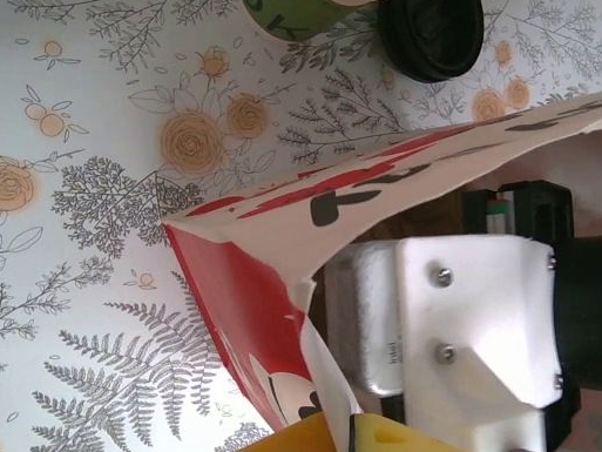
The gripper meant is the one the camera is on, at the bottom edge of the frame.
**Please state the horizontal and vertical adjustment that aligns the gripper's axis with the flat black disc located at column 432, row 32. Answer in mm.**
69 mm to the right, 83 mm up

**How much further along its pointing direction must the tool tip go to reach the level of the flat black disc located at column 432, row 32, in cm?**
Around 32.8 cm

